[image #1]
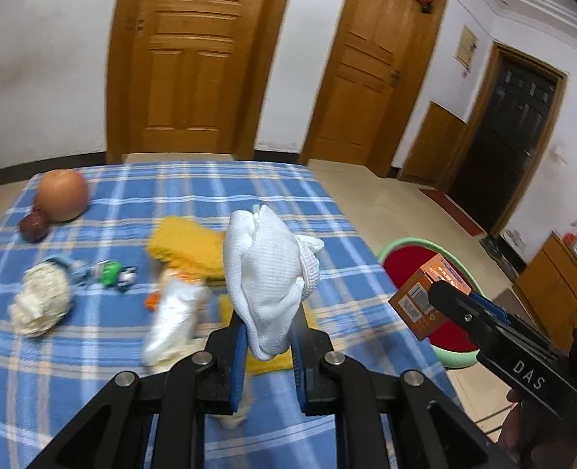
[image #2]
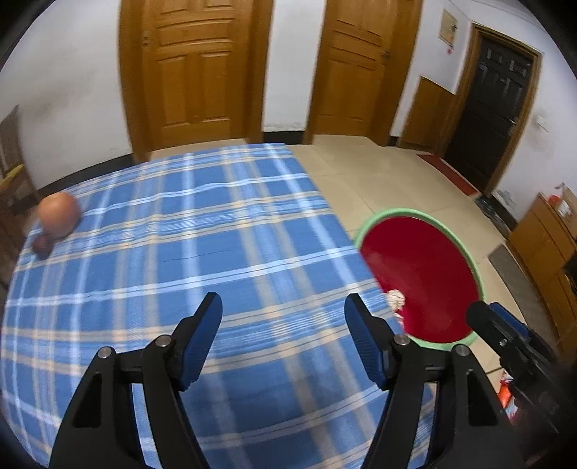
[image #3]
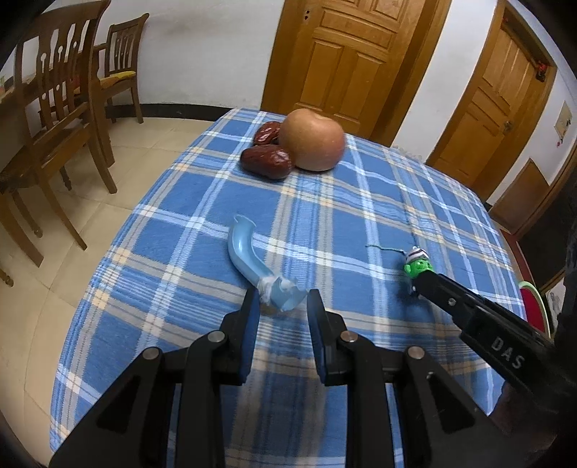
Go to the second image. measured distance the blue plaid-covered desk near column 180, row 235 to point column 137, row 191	13.4 cm.
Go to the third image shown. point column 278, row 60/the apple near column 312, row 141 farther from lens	Point column 278, row 60.
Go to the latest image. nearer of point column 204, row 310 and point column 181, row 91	Point column 204, row 310.
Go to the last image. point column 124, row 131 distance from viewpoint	121.0 cm.
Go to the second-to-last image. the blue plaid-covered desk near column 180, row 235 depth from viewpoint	23.9 cm.
